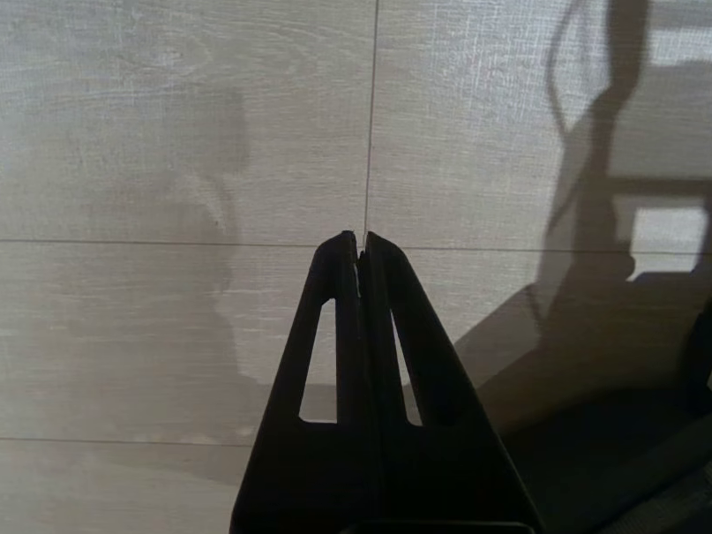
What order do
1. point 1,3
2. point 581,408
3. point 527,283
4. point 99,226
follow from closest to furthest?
point 1,3 → point 99,226 → point 527,283 → point 581,408

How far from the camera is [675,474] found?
1.027ft

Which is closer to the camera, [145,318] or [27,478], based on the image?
[145,318]

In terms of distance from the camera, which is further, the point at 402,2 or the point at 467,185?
the point at 467,185

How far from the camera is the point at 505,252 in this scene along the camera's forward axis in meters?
0.462

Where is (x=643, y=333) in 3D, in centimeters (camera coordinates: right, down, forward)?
(23.9, 5.5, 49.6)

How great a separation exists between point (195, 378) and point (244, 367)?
0.045 metres

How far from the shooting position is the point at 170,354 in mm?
480

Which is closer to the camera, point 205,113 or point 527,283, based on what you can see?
point 205,113

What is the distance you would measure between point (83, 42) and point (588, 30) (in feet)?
1.142

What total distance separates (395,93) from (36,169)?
0.899ft

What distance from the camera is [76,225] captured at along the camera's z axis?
0.433m

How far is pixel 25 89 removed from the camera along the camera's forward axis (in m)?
0.394

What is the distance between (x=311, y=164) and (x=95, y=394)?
0.283 meters

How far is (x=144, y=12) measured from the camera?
0.381m

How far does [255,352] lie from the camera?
482mm

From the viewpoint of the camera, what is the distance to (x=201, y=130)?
1.352ft

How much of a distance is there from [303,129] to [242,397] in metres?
0.240

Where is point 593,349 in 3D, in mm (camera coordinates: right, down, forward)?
(200, 70, 500)

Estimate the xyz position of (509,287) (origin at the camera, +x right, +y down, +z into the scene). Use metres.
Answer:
(0.123, 0.016, 0.473)

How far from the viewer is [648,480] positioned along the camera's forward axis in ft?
1.055

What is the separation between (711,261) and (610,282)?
78 millimetres

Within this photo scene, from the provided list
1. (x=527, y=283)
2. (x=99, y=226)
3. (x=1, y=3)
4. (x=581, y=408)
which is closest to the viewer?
(x=1, y=3)
